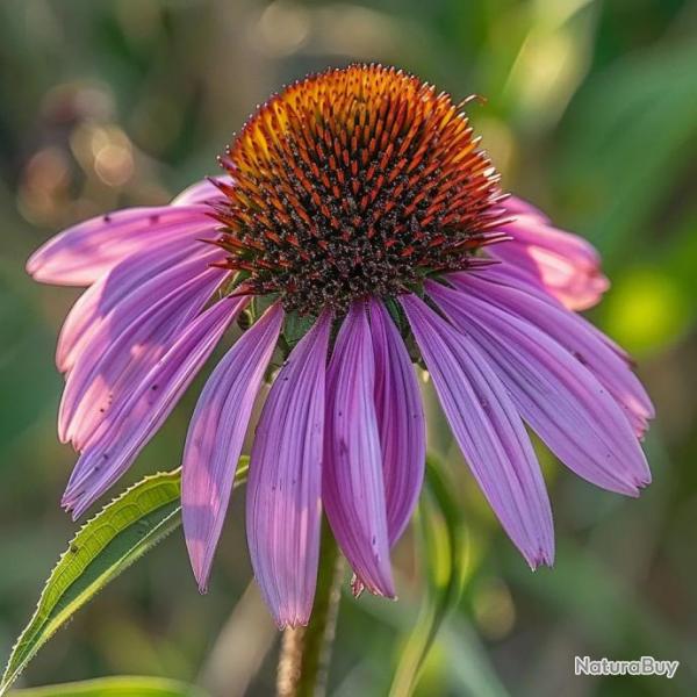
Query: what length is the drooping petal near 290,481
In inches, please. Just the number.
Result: 1.4
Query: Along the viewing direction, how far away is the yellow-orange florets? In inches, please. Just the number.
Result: 8.9
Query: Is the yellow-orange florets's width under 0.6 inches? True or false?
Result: False.
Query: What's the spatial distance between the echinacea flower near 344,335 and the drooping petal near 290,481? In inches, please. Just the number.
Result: 1.0
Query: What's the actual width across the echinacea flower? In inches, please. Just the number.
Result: 2.8
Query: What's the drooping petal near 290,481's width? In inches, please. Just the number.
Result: 0.3
